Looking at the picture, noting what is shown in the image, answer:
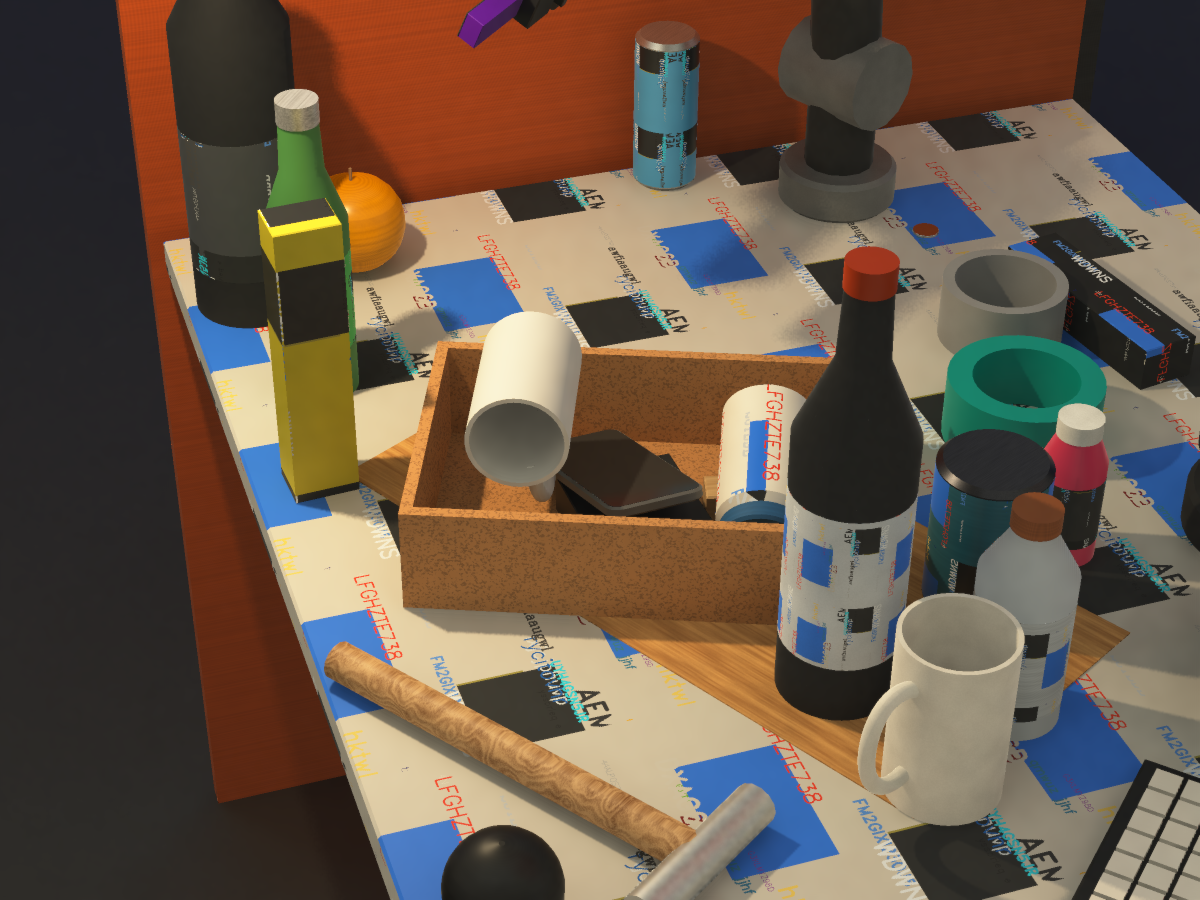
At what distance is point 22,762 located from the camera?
7.482 feet

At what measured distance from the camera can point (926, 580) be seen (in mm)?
1468

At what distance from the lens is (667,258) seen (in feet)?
6.019

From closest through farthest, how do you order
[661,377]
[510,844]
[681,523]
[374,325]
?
[510,844] < [681,523] < [661,377] < [374,325]

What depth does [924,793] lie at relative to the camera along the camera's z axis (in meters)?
1.307

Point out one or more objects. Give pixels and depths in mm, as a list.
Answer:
- bottle (849,509): 1296 mm

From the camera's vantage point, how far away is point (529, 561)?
1.445 metres

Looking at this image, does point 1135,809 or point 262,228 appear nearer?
point 1135,809

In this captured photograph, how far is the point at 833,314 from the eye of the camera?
176.8 cm

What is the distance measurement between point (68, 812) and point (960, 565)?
112.0 cm

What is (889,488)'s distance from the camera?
129.2cm

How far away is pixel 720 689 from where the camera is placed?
1411mm

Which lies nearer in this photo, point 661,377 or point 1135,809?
point 1135,809

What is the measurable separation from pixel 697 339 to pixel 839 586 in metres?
0.444

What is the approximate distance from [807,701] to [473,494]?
30.4cm

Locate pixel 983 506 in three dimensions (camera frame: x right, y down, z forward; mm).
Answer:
(234, 34, 1400)

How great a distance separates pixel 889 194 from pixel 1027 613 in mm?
647

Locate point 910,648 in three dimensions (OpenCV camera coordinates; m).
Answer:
(0.178, 0.114, 1.316)
